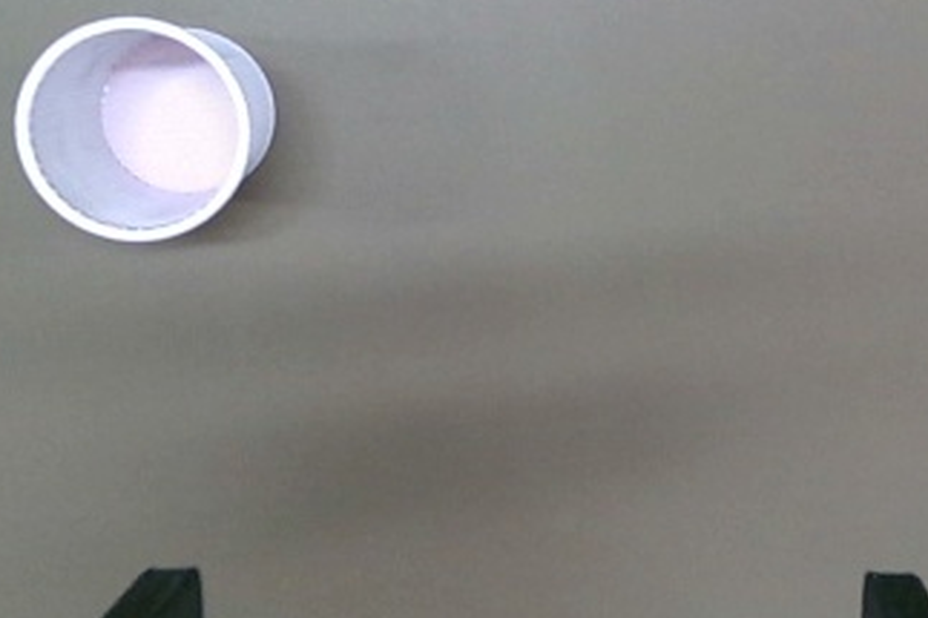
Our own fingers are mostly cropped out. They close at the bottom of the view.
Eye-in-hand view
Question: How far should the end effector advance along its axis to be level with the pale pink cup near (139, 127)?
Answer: About 36.1 centimeters.

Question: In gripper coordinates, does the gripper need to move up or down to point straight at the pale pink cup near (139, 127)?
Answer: Go up.

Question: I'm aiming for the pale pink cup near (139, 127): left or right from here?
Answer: Confirmed: left.

